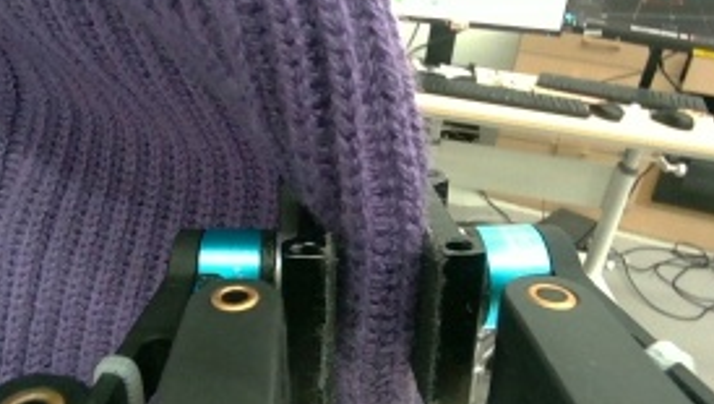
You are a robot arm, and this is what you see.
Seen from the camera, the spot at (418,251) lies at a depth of 0.09 metres.
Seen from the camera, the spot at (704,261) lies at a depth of 2.32 metres.
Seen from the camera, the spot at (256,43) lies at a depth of 0.08 metres.
